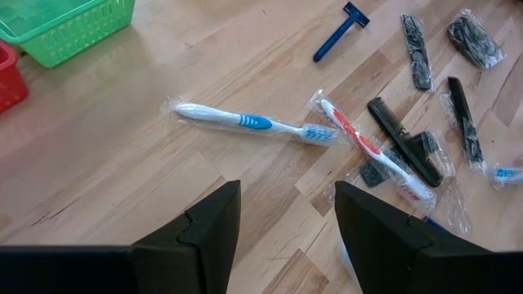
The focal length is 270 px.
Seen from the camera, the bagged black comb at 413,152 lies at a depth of 0.317 m.
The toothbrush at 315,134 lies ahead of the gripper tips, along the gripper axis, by 0.164 m.
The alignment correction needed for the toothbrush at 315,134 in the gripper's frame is 0.043 m to the right and 0.022 m down.
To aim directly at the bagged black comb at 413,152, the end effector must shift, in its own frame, down.
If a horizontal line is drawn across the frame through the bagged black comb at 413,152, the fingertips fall below it.
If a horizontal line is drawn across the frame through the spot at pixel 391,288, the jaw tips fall above it.
